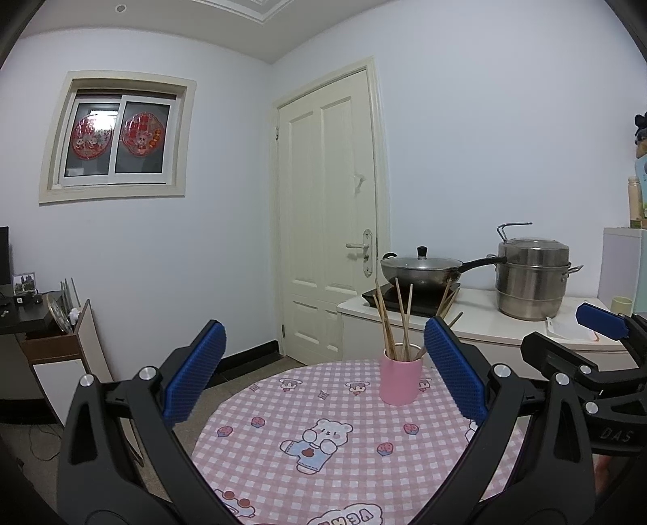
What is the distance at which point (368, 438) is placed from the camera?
32.5 cm

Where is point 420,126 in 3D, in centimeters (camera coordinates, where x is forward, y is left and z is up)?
(106.4, -47.0, 60.9)

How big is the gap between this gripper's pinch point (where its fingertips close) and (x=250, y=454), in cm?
34.9

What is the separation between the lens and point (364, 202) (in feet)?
4.341

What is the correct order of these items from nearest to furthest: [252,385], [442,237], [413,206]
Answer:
[252,385], [442,237], [413,206]

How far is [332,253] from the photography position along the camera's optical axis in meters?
1.511

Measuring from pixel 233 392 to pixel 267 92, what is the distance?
232.4cm

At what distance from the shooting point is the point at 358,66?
1.229 meters

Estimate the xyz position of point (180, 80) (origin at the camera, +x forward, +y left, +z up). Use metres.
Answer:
(1.227, 1.007, 1.175)

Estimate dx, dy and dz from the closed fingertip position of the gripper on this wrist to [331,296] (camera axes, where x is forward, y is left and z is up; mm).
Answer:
(1414, -42, -260)

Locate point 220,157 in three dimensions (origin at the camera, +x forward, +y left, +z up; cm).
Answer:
(157.0, 73.2, 64.9)

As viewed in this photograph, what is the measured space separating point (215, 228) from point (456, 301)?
1.483m

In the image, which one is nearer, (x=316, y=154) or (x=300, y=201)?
(x=316, y=154)

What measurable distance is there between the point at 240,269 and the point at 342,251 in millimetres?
777

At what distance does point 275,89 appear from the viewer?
5.815 ft

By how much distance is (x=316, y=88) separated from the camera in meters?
1.479

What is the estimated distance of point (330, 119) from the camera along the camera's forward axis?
4.687 ft

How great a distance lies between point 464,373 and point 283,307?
1.892 m

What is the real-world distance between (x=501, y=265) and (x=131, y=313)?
184.3cm

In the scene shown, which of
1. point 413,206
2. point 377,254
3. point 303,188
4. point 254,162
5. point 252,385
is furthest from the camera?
point 254,162

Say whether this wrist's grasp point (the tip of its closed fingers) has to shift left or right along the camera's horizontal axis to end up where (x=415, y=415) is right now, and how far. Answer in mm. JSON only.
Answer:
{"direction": "right", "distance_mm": 170}

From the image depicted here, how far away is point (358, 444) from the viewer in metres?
0.314

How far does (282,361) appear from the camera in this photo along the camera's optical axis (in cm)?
183.8

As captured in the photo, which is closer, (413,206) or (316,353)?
(413,206)

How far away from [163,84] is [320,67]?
1.118 metres

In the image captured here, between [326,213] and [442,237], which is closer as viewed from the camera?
[442,237]

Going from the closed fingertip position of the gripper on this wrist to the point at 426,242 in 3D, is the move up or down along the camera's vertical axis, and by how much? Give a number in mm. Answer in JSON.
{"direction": "up", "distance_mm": 66}
